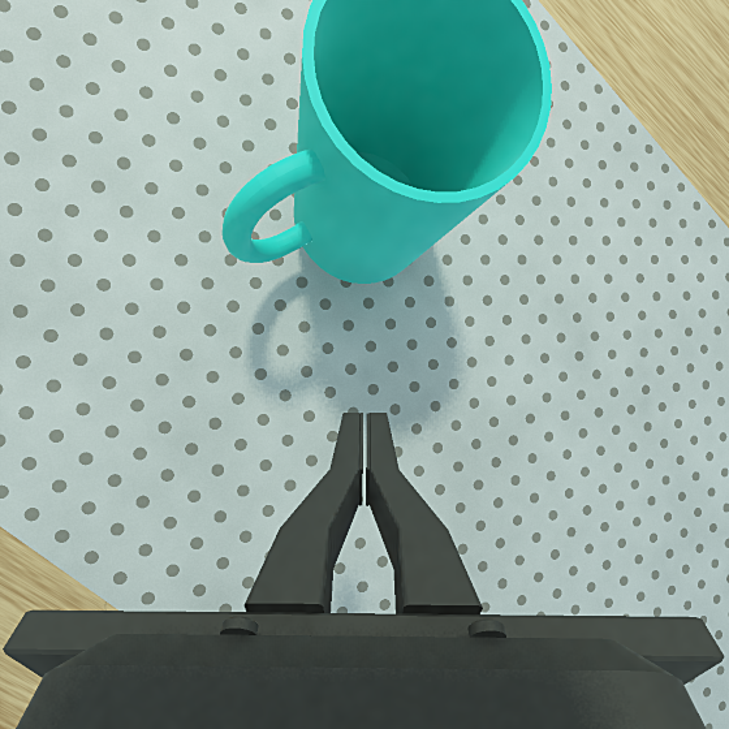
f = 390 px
What's the z-distance of the spot at pixel (x=604, y=184) from the camera, in centimetres?
=> 25.0 centimeters
What's the z-distance of the mug at (x=405, y=119) from the camera, in centimetres?
=> 18.2 centimeters
What's the z-distance of the spot at pixel (x=297, y=348) from the camera, in centimetres?
=> 21.1 centimeters
